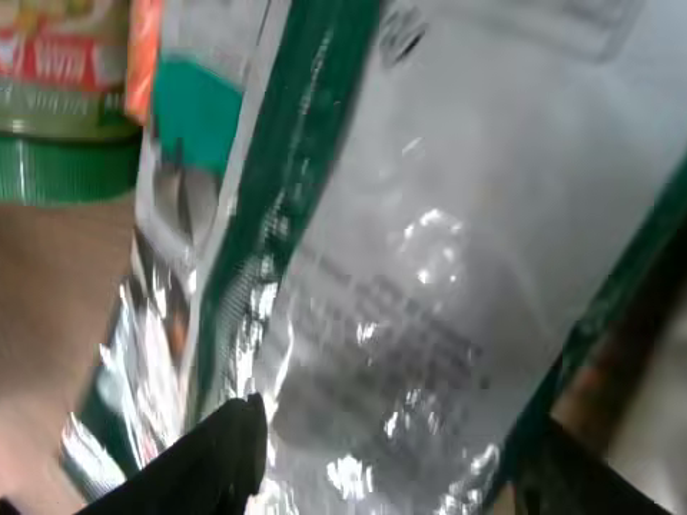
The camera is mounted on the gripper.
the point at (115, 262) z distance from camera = 246 mm
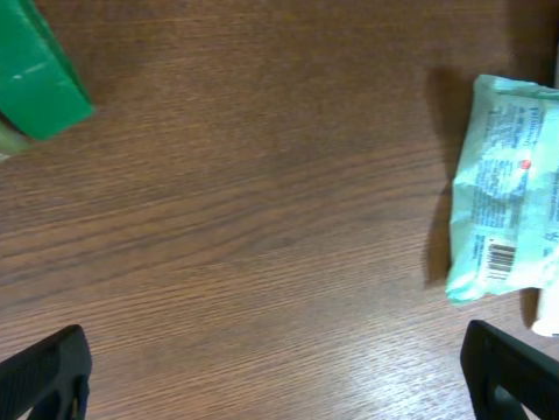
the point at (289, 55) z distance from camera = 192 mm
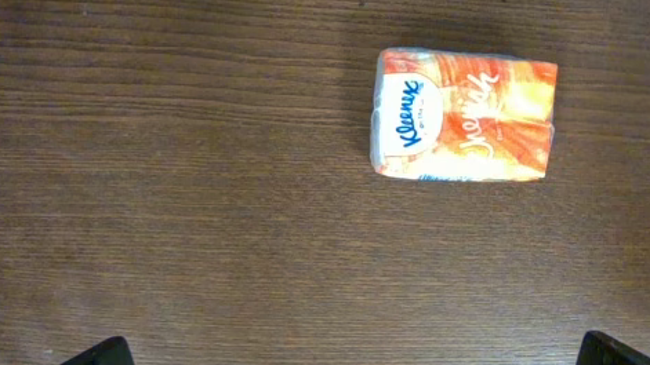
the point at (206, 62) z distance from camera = 212 mm
